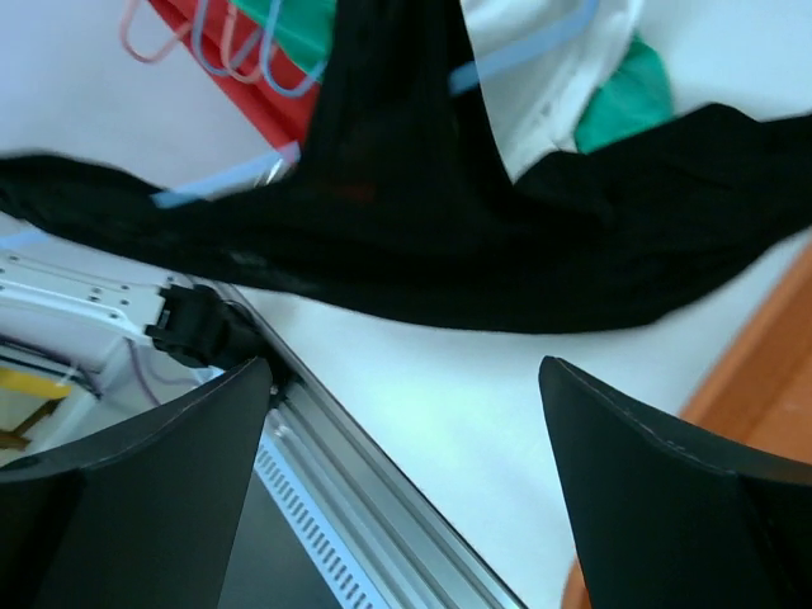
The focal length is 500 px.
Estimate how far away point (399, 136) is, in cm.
23.7
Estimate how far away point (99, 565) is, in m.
0.070
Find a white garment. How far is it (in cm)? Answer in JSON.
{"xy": [537, 102], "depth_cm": 49.4}
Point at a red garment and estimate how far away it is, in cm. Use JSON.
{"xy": [281, 117], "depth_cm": 49.7}
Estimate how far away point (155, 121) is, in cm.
73.1
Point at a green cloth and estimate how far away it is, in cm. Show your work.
Position in the image: (632, 102)
Endpoints: (600, 87), (655, 126)
Apparent size = √((655 − 600)² + (126 − 87)²) = 67 px
Actual size ≈ 6.6 cm
Depth = focal length × actual size / apparent size = 500 × 6.6 / 67 = 49.3 cm
